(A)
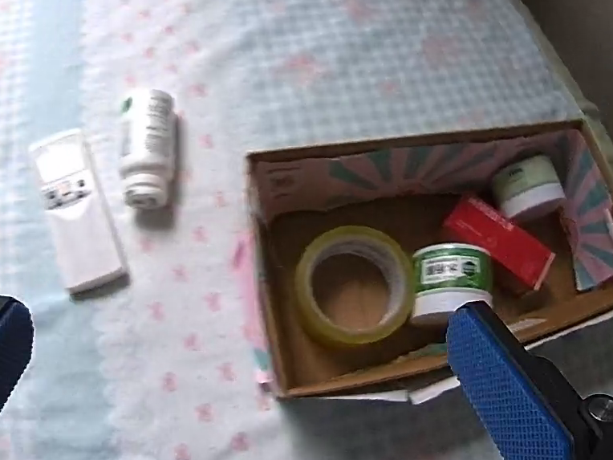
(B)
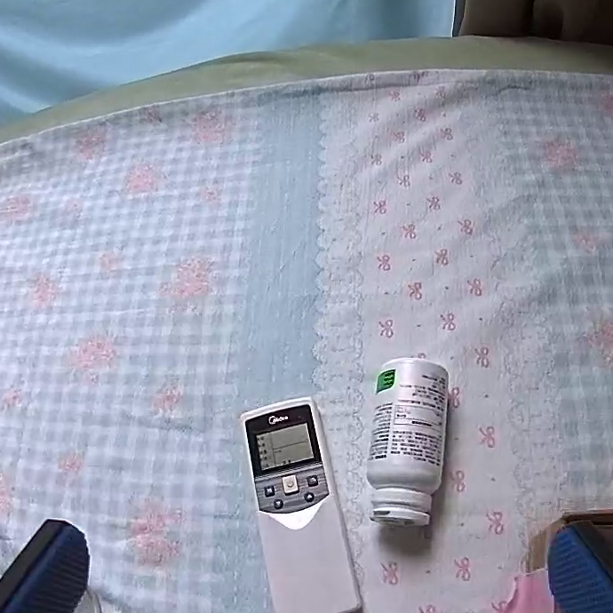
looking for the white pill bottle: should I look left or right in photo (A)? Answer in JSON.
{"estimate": "left"}
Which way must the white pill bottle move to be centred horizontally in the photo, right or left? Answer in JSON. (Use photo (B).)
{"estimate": "left"}
